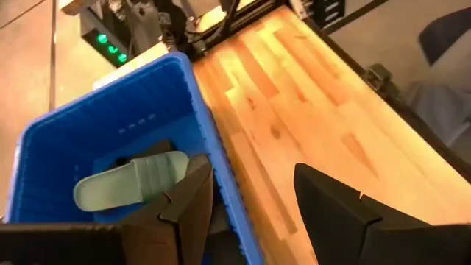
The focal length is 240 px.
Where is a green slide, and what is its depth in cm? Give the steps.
Position in the image: (132, 180)
Edge pixels: (76, 204), (189, 160)
Apparent span = √((189 - 76)² + (204 - 160)²) = 121 px
True span ≈ 28.6 cm
Depth = focal length · true span / apparent span = 240 · 28.6 / 121 = 56.7 cm
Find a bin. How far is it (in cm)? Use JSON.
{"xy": [87, 126], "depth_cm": 60.6}
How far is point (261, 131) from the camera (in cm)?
61.5
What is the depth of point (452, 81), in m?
0.663
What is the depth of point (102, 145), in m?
0.677
